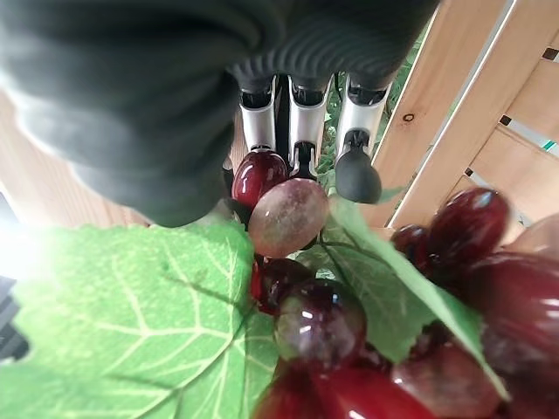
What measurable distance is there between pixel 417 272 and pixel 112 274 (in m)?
0.112

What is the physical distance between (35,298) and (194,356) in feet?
0.219

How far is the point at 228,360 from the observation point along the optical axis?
10.1 cm

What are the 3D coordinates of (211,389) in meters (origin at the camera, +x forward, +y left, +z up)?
(0.100, 0.020, -0.060)

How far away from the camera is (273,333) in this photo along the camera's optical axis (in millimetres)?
85

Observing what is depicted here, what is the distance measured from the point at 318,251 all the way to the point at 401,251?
29 mm

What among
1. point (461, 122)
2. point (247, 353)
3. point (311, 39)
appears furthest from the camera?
point (461, 122)

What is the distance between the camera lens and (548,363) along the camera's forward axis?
0.062 m

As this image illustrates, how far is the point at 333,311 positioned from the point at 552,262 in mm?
56

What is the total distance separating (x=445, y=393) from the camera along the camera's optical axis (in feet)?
0.231

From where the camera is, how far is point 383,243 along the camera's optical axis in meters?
0.093

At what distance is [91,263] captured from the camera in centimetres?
11.2

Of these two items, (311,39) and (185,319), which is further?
(185,319)

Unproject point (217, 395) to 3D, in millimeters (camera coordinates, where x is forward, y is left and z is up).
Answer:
(100, 17, -63)

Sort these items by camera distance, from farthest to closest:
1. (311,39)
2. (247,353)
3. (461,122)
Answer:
1. (461,122)
2. (247,353)
3. (311,39)

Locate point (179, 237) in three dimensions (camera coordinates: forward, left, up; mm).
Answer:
(112, 35, -6)

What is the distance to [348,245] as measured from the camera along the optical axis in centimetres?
10.0

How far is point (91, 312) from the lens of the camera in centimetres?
10.9

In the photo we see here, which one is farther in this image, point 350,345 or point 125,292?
point 125,292

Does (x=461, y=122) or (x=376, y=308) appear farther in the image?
(x=461, y=122)

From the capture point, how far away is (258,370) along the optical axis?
3.91 inches

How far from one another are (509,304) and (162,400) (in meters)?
0.112

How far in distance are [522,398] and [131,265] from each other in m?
0.131
